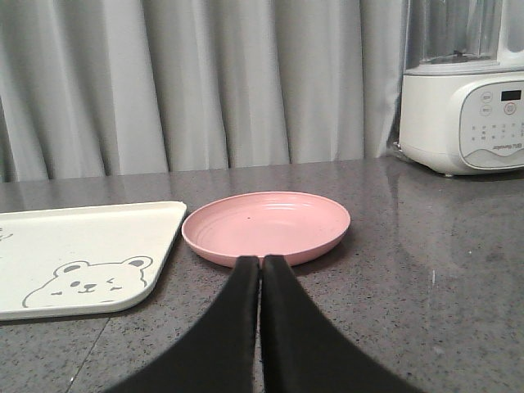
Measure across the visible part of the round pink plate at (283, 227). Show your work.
Real size ~ 19.2 cm
Endpoints: (182, 231), (348, 226)
Size in pixels = sqrt((348 - 182)**2 + (231 - 226)**2) = 166 px
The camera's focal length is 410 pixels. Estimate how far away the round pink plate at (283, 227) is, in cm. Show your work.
Distance from the camera = focal length * real size / size in pixels = 410 * 19.2 / 166 = 47.4 cm
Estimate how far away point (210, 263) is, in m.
0.449
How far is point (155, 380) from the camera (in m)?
0.060
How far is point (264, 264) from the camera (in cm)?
10.9
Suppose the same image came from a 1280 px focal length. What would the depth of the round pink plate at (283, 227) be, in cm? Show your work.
Distance from the camera = focal length * real size / size in pixels = 1280 * 19.2 / 166 = 148.0 cm
